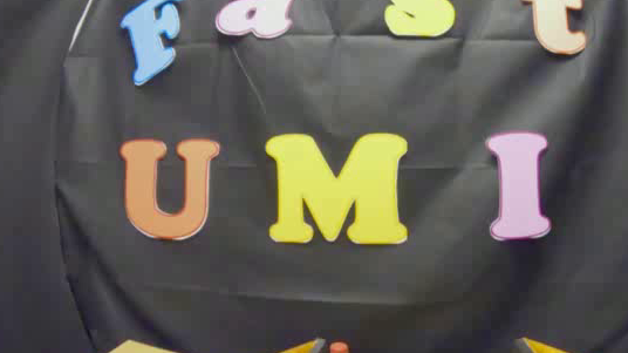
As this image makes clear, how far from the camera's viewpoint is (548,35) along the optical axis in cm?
78.4

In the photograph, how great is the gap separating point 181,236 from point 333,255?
1.424 feet

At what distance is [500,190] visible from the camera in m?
0.83

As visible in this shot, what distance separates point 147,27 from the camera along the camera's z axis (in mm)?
1041

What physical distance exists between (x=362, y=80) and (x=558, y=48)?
52.9 centimetres

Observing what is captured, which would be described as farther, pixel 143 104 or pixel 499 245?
pixel 143 104

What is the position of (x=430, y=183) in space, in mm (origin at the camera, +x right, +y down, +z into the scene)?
(280, 20, 881)

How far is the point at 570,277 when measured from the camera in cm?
77.1

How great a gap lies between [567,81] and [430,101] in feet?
1.21

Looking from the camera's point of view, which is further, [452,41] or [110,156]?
[110,156]

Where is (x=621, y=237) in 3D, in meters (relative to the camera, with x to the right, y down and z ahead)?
(0.757, 0.184, 0.705)

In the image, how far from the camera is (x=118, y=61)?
41.42 inches

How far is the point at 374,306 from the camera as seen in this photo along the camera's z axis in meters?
0.90

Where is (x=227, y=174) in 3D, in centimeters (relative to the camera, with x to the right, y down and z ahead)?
(-23.3, -0.7, 99.0)

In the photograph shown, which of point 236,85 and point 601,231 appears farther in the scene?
point 236,85

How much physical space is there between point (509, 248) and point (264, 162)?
66.8cm

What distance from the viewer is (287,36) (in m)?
0.95

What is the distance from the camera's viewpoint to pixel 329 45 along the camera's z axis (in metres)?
0.93

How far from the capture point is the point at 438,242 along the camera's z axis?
0.87 meters

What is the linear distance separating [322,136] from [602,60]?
2.555 ft

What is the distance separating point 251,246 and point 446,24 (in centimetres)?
83.5
